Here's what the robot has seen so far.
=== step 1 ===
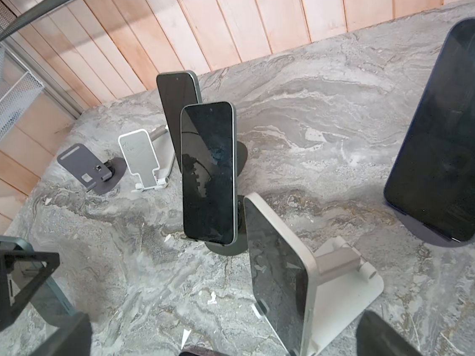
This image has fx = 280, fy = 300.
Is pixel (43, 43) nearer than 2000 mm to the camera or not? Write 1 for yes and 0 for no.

1

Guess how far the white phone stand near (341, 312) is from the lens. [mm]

Approximately 272 mm.

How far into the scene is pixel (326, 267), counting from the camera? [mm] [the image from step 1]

Approximately 251 mm.

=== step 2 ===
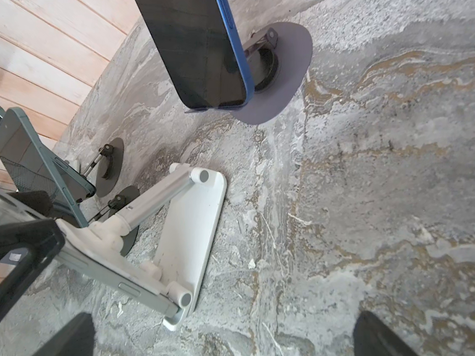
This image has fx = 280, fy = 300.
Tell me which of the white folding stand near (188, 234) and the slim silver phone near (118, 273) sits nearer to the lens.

The slim silver phone.

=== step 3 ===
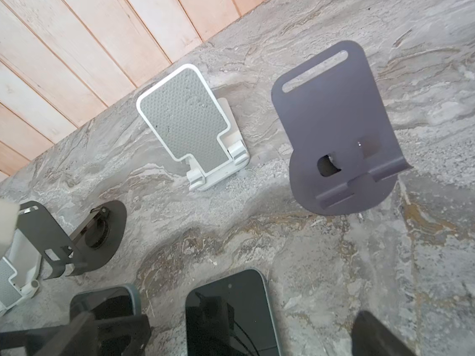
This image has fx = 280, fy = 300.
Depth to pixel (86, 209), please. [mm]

Approximately 377 mm.

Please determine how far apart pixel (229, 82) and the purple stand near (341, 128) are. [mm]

Approximately 220 mm.

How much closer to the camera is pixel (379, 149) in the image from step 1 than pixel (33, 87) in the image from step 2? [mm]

214 mm.

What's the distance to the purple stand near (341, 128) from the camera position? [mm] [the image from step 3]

Approximately 179 mm.

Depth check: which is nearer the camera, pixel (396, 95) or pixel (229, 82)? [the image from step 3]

Pixel (396, 95).

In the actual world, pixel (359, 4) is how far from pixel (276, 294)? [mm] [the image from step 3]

Approximately 311 mm.

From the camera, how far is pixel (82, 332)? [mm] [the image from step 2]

Approximately 84 mm.

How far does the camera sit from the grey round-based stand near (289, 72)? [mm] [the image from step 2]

Approximately 213 mm.

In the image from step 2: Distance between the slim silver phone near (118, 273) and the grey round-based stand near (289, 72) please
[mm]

Approximately 178 mm.

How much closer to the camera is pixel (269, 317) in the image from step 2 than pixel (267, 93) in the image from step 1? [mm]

321 mm.

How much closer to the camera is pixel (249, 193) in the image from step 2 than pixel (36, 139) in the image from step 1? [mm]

545 mm.

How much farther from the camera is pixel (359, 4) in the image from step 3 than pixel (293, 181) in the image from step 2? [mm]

137 mm.

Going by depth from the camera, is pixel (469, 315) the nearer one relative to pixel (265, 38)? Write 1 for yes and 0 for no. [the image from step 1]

1

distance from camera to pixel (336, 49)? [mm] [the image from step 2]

Approximately 190 mm.

